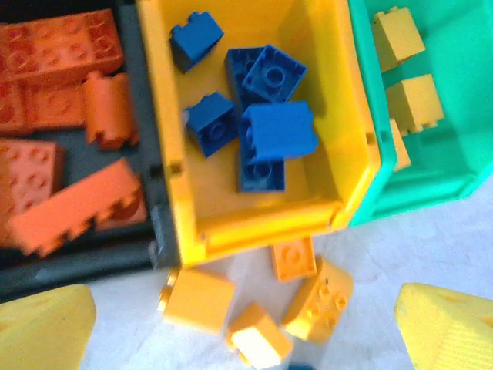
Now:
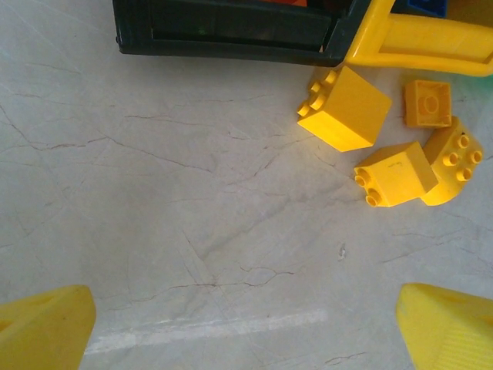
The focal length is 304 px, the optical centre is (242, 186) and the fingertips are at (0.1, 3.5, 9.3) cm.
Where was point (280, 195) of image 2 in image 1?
[155, 368]
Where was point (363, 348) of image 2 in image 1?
out of view
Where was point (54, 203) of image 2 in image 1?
out of view
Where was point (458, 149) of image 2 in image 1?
[321, 300]
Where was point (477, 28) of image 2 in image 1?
[303, 210]
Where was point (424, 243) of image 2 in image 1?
out of view
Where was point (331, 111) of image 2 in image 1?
[173, 313]
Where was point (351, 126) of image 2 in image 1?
[196, 319]
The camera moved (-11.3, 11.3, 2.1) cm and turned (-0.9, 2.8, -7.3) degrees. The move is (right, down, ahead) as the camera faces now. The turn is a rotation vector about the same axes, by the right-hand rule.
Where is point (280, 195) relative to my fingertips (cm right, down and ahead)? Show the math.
In image 1: (155, 368)
Lens distortion: small
Without the rotation = (155, 368) rotated by (0.9, -2.8, 7.3) degrees = (117, 351)
Parallax in x = 117 - 280 = -163 px
Pixels from centre = 117 - 242 = -125 px
Depth = (focal length * move right - pixels from centre * move ahead) / parallax = (304 * (-11.3) - (-125) * 2.1) / (-163) = (-3435.2 - (-262.5)) / (-163) = -3172.7 / (-163) = 19.5 cm
Right of the camera = (x - centre x) * depth / focal length = (280 - 242) * 19.5 / 304 = 2.4 cm
Down from the camera = (y - centre y) * depth / focal length = (195 - 186) * 19.5 / 304 = 0.6 cm
Offset = (right, down, depth) - fingertips = (2.4, 0.6, 19.5) - (0.1, 3.5, 9.3) = (2.3, -2.9, 10.2) cm
Between the fingers? no
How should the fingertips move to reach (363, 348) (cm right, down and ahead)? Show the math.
In image 1: out of view, so can't triangulate
Depth by eye ~ 20.8 cm
Right of the camera ~ 8.4 cm
Down from the camera ~ 11.3 cm
Offset = (right, down, depth) - fingertips = (8.4, 11.3, 20.8) - (0.1, 3.5, 9.3) = (8.3, 7.8, 11.5) cm
Between the fingers? no
